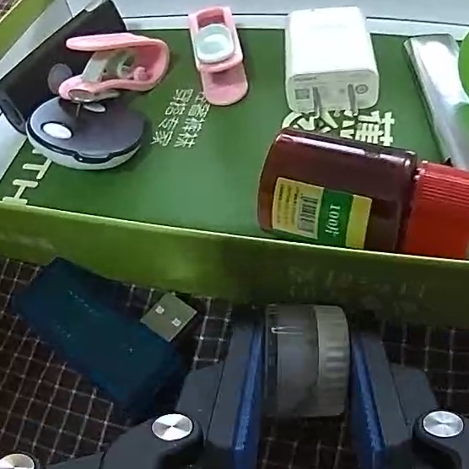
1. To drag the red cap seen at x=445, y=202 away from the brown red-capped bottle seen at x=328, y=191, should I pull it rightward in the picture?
Yes.
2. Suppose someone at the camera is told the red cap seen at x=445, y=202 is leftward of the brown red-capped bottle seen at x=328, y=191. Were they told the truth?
No.
